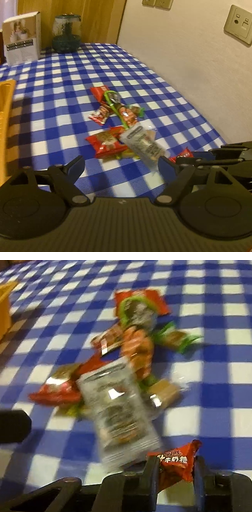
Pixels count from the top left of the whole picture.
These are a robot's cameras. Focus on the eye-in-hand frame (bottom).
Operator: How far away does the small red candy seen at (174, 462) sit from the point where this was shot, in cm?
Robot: 12.8 centimeters
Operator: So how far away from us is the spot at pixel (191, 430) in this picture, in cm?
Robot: 20.1 centimeters
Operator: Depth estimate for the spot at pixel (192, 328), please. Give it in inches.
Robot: 11.2 inches
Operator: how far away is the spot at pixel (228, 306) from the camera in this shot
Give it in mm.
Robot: 300 millimeters
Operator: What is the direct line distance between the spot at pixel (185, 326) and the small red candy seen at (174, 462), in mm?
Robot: 197 millimeters
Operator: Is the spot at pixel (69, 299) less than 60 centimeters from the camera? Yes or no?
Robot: yes
